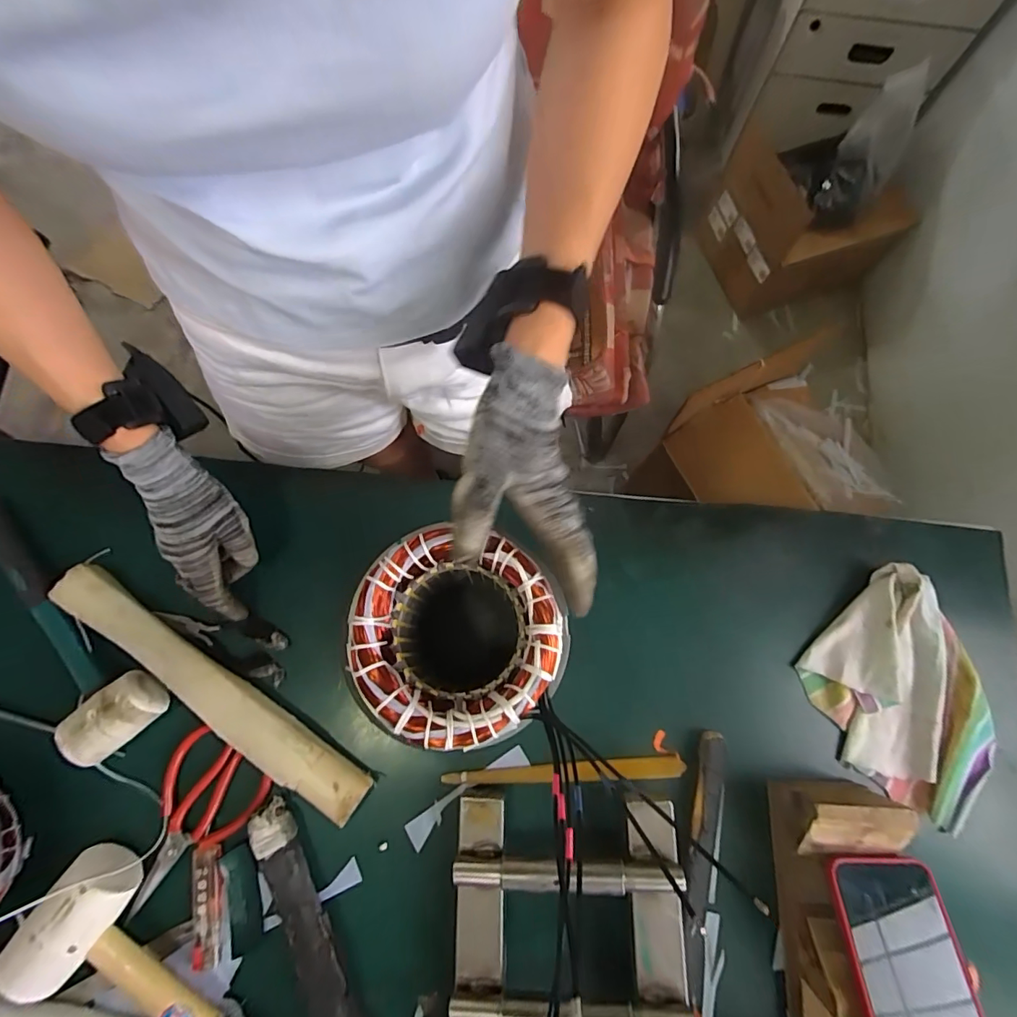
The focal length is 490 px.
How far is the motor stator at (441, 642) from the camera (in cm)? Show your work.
Opposite edges: (443, 522), (443, 751)
Real size ≈ 17.6 cm
Apparent size = 751 - 522 = 229 px
Distance from the camera = focal length · real size / apparent size = 490 · 17.6 / 229 = 37.7 cm
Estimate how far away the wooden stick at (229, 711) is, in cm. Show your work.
Opposite edges: (62, 576), (357, 806)
Real size ≈ 33.5 cm
Apparent size = √((357 - 62)² + (806 - 576)²) = 374 px
Distance from the camera = focal length · real size / apparent size = 490 · 33.5 / 374 = 43.9 cm
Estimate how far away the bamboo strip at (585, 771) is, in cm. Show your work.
Opposite edges: (443, 784), (685, 765)
Real size ≈ 21.9 cm
Apparent size = √((685 - 443)² + (784 - 765)²) = 243 px
Distance from the camera = focal length · real size / apparent size = 490 · 21.9 / 243 = 44.2 cm
